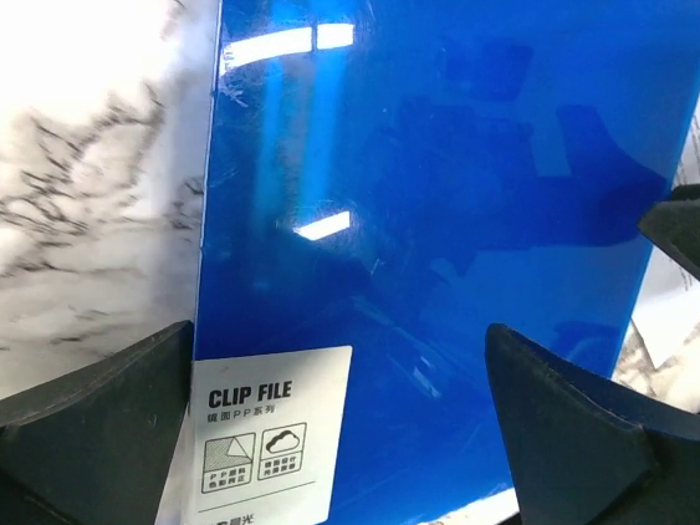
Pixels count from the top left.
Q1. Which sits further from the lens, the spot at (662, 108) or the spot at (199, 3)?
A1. spot at (662, 108)

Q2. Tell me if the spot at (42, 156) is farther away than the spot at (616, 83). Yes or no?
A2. No.

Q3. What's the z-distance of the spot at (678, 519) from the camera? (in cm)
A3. 5.9

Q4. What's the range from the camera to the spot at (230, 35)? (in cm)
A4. 13.3

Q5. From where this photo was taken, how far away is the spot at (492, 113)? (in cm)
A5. 18.2

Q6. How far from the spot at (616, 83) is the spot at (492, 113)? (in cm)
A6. 7.2

